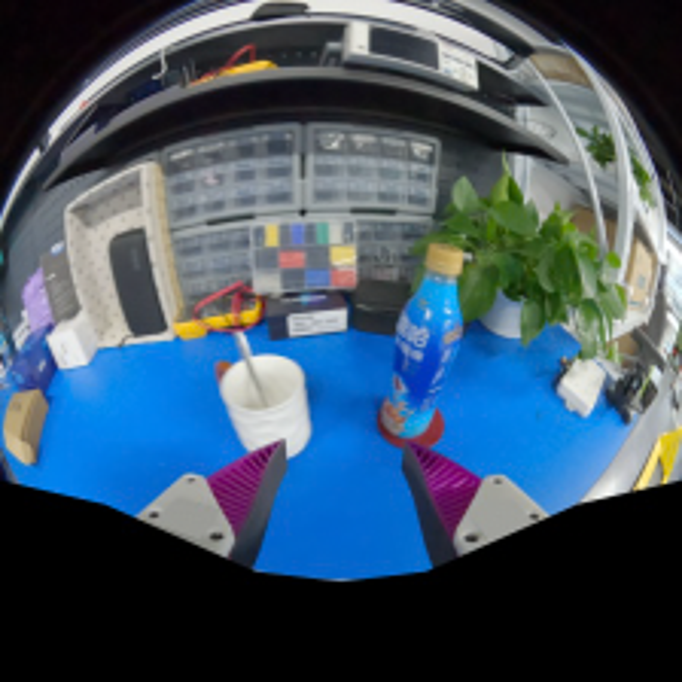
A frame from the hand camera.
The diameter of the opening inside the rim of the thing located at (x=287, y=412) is 7 centimeters.
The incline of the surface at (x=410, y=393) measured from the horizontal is 85 degrees.
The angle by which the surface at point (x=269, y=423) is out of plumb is 1 degree.
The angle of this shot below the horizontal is 37 degrees.
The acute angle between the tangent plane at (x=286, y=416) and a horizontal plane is 89 degrees.
